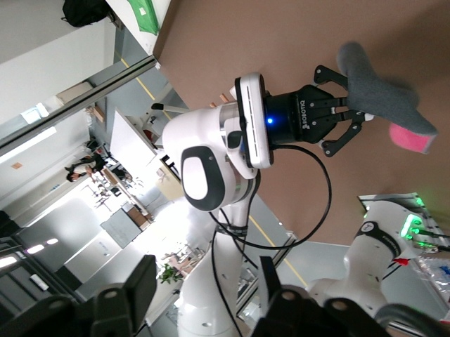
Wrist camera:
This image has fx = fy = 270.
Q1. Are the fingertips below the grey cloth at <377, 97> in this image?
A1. Yes

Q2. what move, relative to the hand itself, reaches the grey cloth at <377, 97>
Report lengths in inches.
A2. Right 7.5 inches, up 4.9 inches and forward 6.7 inches

